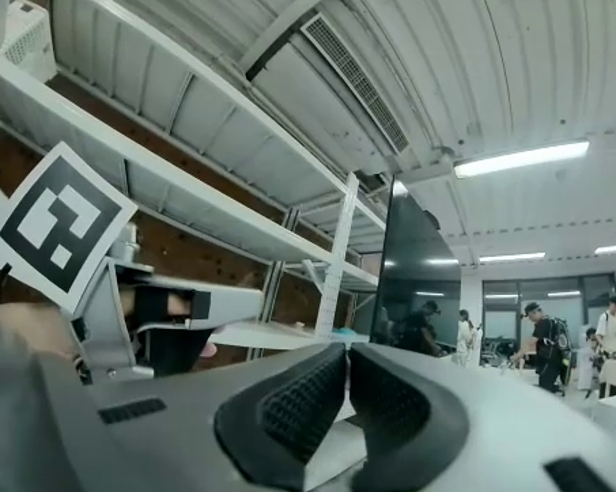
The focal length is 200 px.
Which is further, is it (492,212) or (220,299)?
(492,212)

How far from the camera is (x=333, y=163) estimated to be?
1.977 meters

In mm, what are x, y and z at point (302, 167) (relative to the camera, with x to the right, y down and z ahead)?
(-38, -431, 1102)

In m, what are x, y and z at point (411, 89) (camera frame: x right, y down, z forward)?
(0.788, -1.298, 1.288)

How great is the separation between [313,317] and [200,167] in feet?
4.772

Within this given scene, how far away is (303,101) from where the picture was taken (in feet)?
4.630

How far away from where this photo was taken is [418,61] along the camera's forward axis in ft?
3.499

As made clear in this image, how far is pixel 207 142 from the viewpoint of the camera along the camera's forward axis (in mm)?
1075

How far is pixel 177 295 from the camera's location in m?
0.125

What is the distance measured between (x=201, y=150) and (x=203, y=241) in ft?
1.807

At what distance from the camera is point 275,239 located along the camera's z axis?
2.852ft

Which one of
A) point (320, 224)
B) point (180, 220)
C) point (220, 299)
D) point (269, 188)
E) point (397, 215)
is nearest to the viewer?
point (220, 299)

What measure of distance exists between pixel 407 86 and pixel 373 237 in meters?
1.317

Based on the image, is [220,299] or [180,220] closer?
[220,299]

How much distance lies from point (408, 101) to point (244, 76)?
4.467ft

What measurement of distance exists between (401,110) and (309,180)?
1.196m

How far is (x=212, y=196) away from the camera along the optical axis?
0.671 metres

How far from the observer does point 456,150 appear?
1640 millimetres

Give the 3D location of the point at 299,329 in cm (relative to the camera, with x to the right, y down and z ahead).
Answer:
(-6.3, 54.4, 129.7)

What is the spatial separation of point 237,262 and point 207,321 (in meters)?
1.319

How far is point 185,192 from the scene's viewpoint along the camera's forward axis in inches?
24.83

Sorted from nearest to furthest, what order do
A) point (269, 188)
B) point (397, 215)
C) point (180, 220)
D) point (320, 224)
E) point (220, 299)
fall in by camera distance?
point (220, 299) → point (397, 215) → point (180, 220) → point (269, 188) → point (320, 224)

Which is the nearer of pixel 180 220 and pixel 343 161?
pixel 180 220
